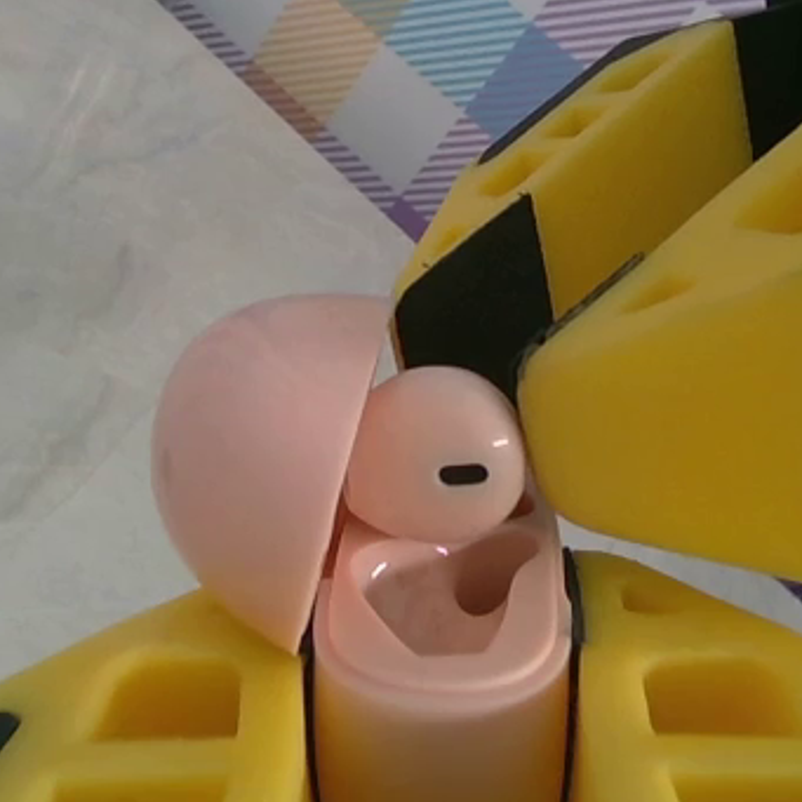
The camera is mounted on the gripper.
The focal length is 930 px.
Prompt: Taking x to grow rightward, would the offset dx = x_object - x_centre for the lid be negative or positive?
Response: negative

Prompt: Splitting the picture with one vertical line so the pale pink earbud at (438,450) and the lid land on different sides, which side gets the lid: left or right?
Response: left

